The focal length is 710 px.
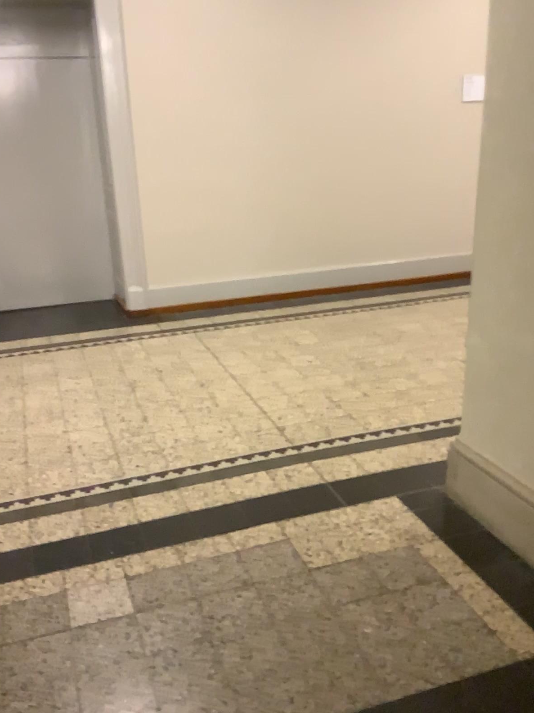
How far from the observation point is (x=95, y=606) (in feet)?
7.48

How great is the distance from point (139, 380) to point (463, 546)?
2321mm

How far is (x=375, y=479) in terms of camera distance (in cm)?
303

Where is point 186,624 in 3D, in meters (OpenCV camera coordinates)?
(-0.25, 0.83, 2.20)

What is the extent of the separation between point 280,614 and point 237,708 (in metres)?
0.39

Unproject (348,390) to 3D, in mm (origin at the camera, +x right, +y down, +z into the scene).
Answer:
(456, 193, 3978)

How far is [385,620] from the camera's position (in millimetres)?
2185

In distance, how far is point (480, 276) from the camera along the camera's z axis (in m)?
2.56

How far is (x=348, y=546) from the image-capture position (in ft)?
8.43

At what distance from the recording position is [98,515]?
2.81 metres

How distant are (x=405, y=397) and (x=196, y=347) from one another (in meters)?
1.59

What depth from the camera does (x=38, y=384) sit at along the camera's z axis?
427cm

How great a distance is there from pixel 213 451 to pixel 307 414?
610mm

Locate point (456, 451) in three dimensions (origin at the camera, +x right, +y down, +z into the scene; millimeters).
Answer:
(753, 379, 2828)

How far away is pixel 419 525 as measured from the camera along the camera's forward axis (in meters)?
2.68

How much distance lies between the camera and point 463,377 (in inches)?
109

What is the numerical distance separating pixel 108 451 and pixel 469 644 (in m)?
1.89

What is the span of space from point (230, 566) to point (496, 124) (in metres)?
1.74
